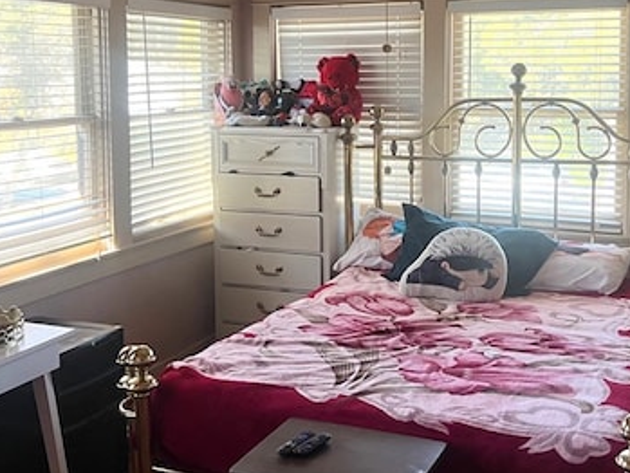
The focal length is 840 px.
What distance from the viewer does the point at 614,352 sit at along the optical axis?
9.10ft

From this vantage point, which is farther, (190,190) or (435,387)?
(190,190)

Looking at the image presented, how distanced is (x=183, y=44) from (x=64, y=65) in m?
0.85

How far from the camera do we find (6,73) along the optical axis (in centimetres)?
330

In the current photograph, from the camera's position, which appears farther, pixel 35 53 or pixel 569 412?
pixel 35 53

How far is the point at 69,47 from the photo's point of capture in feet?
11.8

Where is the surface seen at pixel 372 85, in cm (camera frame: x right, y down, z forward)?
(31, -82, 449)

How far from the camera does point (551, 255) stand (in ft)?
11.9

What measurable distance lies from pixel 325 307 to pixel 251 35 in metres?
1.98

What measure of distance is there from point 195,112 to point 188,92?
0.41ft

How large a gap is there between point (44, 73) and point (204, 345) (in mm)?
1765

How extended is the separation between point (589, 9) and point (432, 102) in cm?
90

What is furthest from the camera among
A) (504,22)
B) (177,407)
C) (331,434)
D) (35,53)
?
(504,22)

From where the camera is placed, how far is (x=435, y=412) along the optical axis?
7.69ft

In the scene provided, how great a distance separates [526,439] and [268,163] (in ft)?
7.88

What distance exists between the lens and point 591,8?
3836mm

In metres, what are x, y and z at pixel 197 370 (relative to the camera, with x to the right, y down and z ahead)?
(-0.36, 0.42, 2.71)

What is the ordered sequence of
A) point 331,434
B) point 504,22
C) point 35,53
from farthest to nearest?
point 504,22, point 35,53, point 331,434

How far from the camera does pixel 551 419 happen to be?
2.27m

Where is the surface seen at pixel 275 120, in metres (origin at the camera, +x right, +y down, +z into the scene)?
(-0.20, -0.60, 4.31)

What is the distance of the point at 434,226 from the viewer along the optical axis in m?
3.75

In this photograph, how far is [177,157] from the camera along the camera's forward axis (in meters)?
4.35
